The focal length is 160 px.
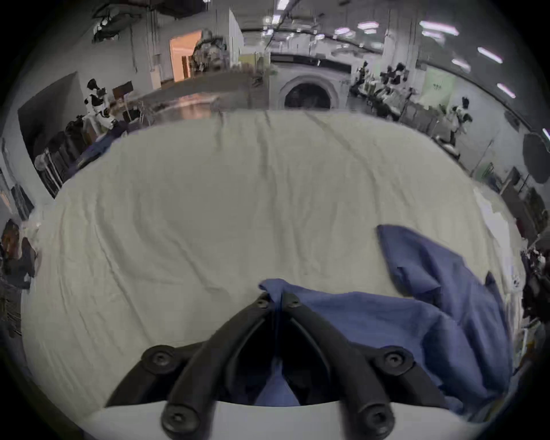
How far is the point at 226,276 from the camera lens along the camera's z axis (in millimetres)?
171

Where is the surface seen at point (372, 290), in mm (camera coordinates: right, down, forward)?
(118, 84, 163)

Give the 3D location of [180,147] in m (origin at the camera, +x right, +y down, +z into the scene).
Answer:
(-0.241, -0.185, 0.343)

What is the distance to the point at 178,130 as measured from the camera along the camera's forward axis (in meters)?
0.430

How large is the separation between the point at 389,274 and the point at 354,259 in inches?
2.23

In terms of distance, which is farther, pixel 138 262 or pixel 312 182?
pixel 312 182

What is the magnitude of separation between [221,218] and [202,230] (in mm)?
31

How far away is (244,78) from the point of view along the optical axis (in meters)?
0.717

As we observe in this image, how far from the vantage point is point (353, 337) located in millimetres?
118

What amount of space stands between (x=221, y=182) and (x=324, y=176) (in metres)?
0.179

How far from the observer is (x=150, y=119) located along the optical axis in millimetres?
821

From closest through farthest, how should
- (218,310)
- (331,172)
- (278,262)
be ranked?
1. (218,310)
2. (278,262)
3. (331,172)

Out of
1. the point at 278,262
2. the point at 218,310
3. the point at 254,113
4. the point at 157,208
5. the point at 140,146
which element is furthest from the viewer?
the point at 254,113

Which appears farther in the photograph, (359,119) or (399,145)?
(359,119)

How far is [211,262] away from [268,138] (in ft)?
1.027

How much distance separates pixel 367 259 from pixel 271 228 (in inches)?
5.26

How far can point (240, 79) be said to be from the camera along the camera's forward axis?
2.359 feet

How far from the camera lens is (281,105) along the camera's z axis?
97.4 cm

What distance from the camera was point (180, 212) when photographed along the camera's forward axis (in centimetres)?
21.8

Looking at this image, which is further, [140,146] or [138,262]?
[140,146]

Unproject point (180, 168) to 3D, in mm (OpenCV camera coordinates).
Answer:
(-192, -106, 286)

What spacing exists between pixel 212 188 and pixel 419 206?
1.305 feet

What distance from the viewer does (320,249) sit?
194mm
